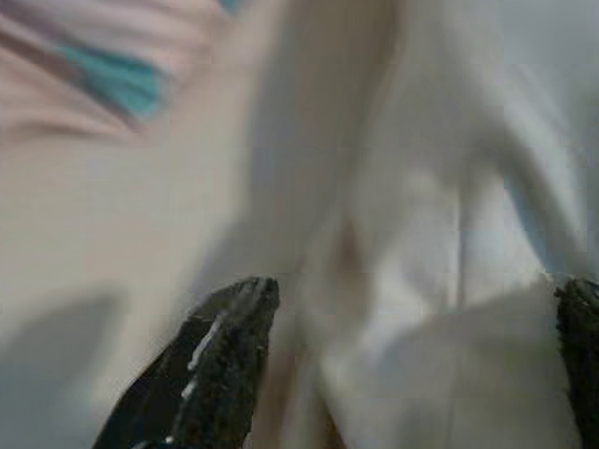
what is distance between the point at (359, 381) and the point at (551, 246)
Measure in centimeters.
The 3D distance between the point at (359, 381) and the point at (551, 246) comes to 4.8 centimeters.
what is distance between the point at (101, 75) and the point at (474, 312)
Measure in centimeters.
The 3D distance between the point at (101, 75) and the point at (474, 312) comes to 16.8 centimeters.
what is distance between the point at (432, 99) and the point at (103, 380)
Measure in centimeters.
The 3D distance between the point at (432, 99) and the point at (103, 380) comes to 14.6 centimeters.
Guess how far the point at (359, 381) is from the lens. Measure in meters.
The point at (359, 381) is at a depth of 0.108 meters.
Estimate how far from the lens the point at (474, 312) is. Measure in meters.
In this image, the depth of the point at (474, 312) is roughly 0.107 meters.
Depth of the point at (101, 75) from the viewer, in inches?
The point at (101, 75) has a depth from the camera of 8.2 inches.
